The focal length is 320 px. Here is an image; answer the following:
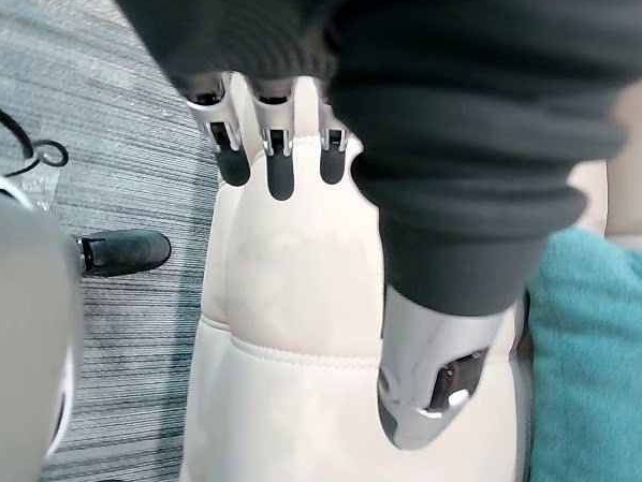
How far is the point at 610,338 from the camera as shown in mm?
288

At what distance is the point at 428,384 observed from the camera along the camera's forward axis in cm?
7.2

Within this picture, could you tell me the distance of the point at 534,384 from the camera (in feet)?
1.07

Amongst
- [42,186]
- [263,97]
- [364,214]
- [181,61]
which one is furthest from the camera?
[42,186]

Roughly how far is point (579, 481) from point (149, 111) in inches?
29.24

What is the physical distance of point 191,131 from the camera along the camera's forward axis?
0.59 m

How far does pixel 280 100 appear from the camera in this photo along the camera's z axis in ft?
0.43

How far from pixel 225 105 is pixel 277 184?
0.06 m

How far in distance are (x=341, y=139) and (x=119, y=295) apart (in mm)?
508

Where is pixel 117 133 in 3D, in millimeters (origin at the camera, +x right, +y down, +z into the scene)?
(-325, -172, 538)

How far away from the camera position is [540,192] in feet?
0.18

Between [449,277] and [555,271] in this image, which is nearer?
[449,277]

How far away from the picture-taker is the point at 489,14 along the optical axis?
0.134 ft

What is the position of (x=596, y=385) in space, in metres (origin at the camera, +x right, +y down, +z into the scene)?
(0.257, 0.135, 0.291)

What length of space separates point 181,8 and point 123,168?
558mm

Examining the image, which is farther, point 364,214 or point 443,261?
point 364,214

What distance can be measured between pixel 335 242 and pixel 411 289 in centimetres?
19.5

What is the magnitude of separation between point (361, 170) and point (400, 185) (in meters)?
0.01

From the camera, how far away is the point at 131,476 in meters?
0.50

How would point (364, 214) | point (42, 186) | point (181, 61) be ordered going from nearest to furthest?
1. point (181, 61)
2. point (364, 214)
3. point (42, 186)

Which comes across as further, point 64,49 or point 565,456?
point 64,49

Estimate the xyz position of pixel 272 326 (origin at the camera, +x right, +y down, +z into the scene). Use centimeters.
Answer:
(-4.2, 7.2, 27.5)

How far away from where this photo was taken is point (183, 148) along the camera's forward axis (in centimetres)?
58.0
